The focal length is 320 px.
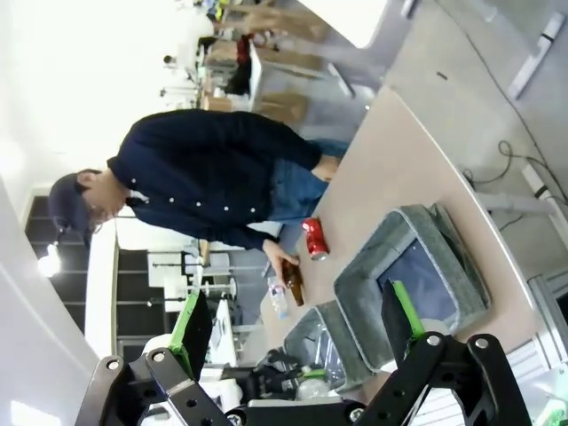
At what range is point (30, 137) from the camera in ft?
11.87

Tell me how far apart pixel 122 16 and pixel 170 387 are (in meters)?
3.96

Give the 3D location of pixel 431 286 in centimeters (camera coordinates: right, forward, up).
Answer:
(27.4, 55.1, -12.5)

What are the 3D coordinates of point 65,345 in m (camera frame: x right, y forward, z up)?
(-2.505, 2.912, -1.450)

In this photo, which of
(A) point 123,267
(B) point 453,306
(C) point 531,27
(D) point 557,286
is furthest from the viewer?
(A) point 123,267

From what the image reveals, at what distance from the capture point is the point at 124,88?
3525 millimetres

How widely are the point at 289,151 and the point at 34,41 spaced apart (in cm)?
389.0

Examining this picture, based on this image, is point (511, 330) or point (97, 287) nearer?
point (511, 330)

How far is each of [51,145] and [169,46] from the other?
7.829ft

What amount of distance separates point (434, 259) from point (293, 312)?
78.6 cm

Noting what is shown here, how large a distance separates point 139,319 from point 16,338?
12.780 feet

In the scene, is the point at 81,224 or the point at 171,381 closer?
the point at 171,381

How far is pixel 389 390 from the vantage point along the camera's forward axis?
0.08 metres

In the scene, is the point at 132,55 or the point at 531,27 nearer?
the point at 531,27

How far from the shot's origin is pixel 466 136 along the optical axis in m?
1.25

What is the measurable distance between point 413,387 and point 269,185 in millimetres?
1045

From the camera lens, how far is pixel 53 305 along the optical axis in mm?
2750

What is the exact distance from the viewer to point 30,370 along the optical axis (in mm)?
1911

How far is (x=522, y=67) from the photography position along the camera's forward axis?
93.1 centimetres

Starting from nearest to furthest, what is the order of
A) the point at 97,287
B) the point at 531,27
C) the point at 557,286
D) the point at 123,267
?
the point at 557,286 → the point at 531,27 → the point at 97,287 → the point at 123,267

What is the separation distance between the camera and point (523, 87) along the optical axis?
947 mm

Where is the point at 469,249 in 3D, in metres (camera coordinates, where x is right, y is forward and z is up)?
(0.310, 0.479, -0.052)

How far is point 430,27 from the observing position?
1.36 metres
